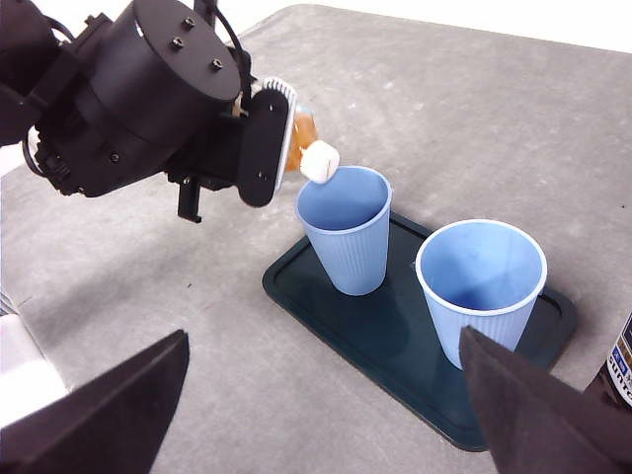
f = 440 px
With respect to the gripper tips, the lateral displacement of the oolong bottle located at [617, 370] is 15.7 cm right.
